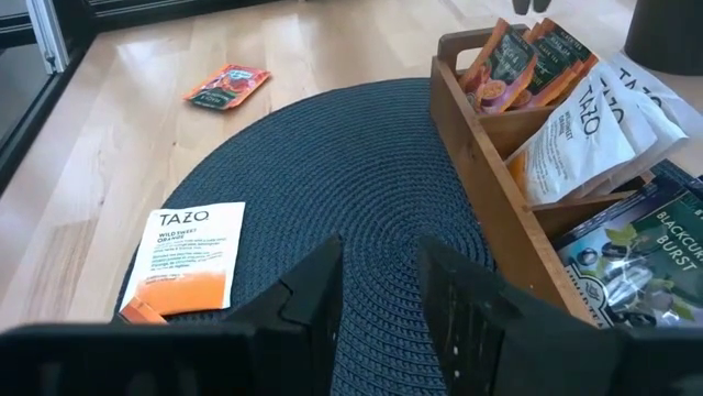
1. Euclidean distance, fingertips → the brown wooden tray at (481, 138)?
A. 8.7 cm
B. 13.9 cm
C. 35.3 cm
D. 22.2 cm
B
